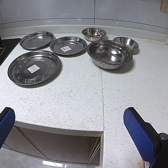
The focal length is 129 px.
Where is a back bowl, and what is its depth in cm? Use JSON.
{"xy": [93, 33], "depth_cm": 64.5}
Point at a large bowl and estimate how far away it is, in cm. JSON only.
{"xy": [109, 54], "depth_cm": 50.9}
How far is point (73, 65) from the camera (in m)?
0.479
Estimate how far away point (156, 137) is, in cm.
6.2
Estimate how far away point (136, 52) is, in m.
0.530
